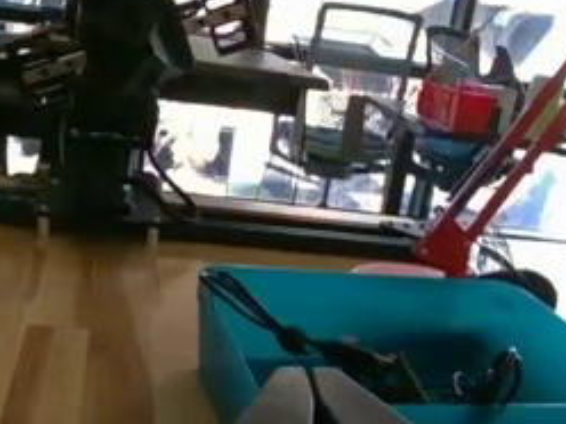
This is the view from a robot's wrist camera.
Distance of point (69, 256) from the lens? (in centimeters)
67.2 centimeters.

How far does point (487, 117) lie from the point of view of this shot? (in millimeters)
2559 millimeters.

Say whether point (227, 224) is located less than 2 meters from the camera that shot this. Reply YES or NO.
YES.

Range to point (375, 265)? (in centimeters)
70.3 centimeters.

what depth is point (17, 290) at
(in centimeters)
58.2 centimeters.

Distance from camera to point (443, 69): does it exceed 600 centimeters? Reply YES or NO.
NO.

